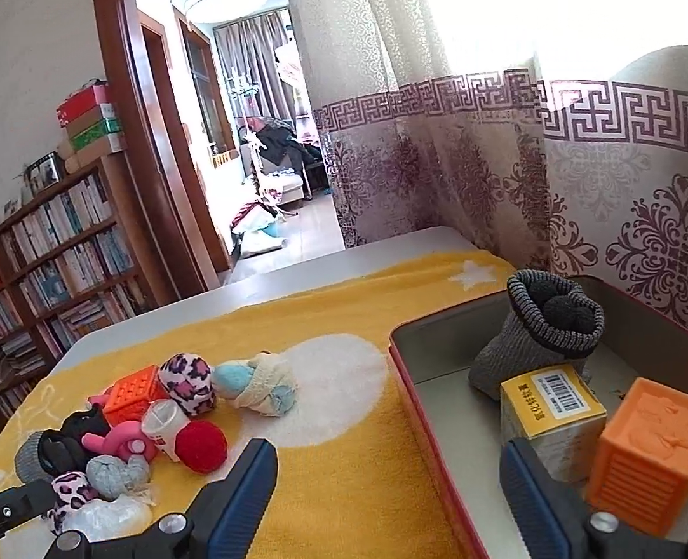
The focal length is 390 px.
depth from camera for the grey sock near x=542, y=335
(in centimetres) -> About 17.9 cm
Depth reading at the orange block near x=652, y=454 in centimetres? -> About 11.5 cm
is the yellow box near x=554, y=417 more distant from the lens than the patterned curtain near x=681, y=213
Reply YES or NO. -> NO
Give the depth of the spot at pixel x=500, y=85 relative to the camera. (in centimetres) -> About 38.0 cm
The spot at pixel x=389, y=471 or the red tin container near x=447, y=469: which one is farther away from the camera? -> The spot at pixel x=389, y=471
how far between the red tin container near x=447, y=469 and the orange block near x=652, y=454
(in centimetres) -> About 9.4 cm
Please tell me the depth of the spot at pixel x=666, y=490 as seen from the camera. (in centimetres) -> About 10.5 cm
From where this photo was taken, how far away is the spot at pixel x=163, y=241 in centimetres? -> About 170.0 cm
